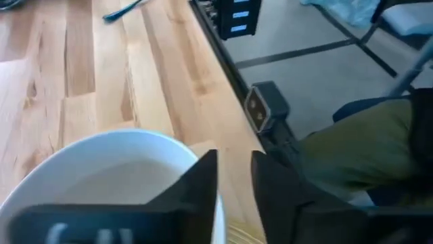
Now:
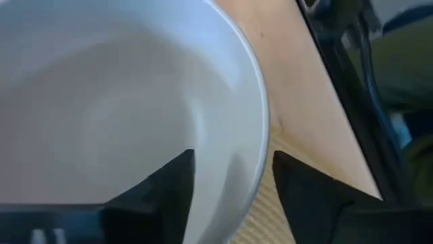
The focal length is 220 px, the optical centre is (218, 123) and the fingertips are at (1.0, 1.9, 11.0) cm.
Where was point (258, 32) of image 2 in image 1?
[224, 147]
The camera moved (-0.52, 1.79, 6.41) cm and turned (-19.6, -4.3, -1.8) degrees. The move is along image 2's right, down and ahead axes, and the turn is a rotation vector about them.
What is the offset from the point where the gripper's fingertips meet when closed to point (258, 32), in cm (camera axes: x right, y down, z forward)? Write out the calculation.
In image 1: (224, 147)
Lens distortion: small
Without the rotation = (224, 147) rotated by (19.6, 4.3, 1.8) degrees = (241, 71)
Parallax in y = 71 - 32 = 39 px
Pixels from centre = 71 - 123 = -52 px
Depth = (focal length * move down - pixels from centre * move ahead) / parallax = (220 * 1.79 - (-52) * 6.41) / 39 = (393.8 - (-333.32)) / 39 = 727.12 / 39 = 18.6 cm
Right of the camera = (x - centre x) * depth / focal length = (258 - 218) * 18.6 / 220 = 3.4 cm
Down from the camera = (y - centre y) * depth / focal length = (32 - 123) * 18.6 / 220 = -7.7 cm
From the fingertips = (right, down, depth) - fingertips = (3.4, -7.7, 18.6) - (1.0, 1.9, 11.0) = (2.4, -9.6, 7.6) cm
Between the fingers? no
